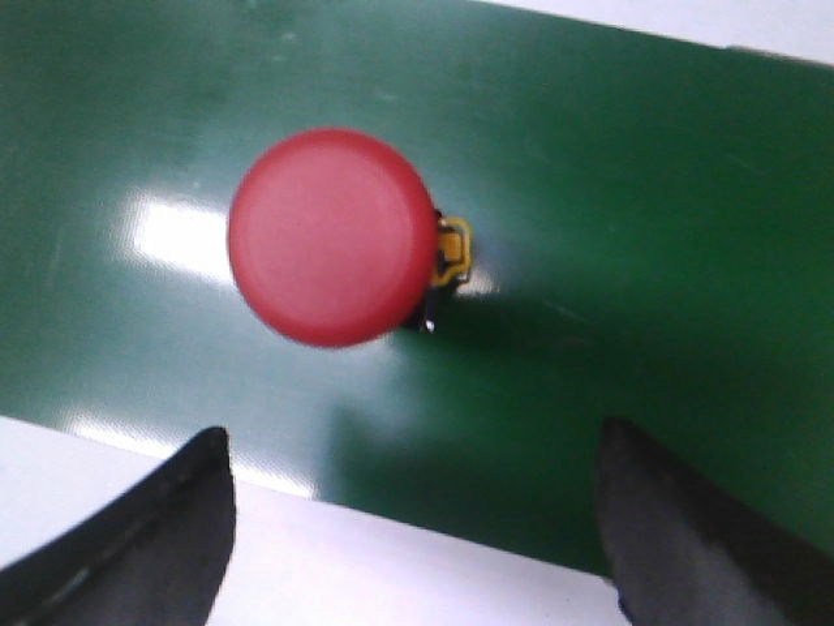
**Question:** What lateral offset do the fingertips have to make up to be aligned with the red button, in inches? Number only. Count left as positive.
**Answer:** +0.5

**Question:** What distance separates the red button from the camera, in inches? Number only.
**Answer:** 3.4

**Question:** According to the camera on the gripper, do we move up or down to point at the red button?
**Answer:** up

